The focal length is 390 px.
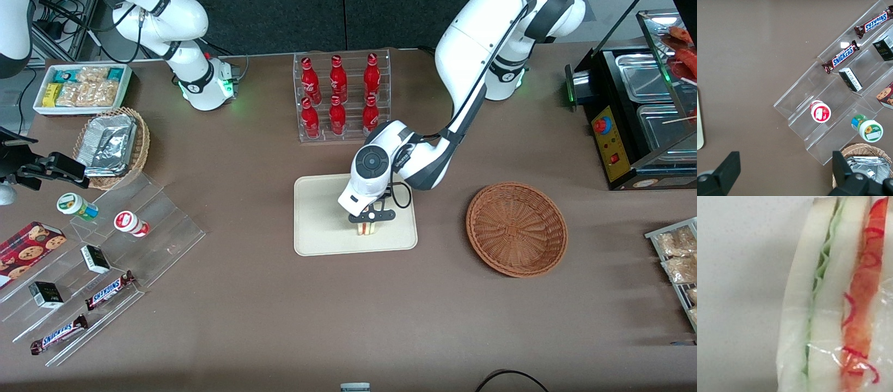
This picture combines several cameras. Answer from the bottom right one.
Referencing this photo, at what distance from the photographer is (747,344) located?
0.716 feet

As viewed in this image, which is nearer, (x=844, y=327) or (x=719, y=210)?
(x=844, y=327)

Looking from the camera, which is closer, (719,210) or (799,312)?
(799,312)

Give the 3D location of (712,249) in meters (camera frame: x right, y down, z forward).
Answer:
(-0.041, -0.023, 0.206)

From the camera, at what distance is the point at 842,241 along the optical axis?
0.506ft

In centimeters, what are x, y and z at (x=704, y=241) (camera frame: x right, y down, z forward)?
(-4.5, -2.6, 20.6)

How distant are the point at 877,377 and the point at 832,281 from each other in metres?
0.04

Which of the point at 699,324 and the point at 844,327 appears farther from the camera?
the point at 699,324

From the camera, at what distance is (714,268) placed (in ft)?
0.69

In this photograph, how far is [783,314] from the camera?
0.14 meters

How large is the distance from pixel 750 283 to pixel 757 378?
0.182 ft

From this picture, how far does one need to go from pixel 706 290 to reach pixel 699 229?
3.2 centimetres

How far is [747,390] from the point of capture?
8.92 inches

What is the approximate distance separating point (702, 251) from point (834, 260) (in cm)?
8.5

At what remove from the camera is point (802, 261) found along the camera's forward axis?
15.5cm

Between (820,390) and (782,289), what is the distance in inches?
3.41

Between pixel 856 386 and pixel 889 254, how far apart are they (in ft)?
0.17

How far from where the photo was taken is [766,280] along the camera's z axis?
20.6 cm

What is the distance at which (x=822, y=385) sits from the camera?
129 millimetres

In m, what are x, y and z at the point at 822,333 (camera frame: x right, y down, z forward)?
(0.010, 0.014, 0.136)

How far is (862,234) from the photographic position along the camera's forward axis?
15.5cm
